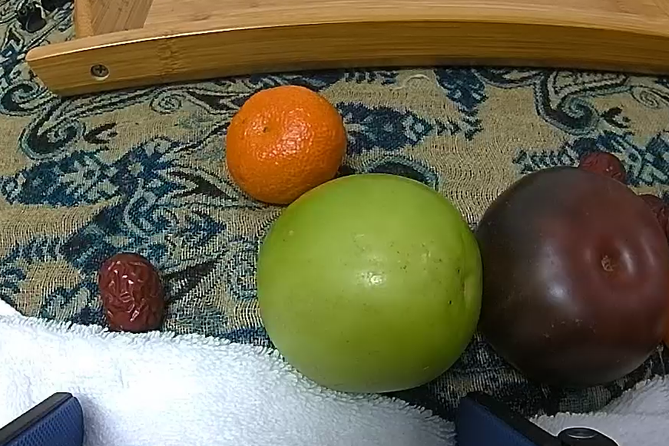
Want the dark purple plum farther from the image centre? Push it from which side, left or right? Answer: left
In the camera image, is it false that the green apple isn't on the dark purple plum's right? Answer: no
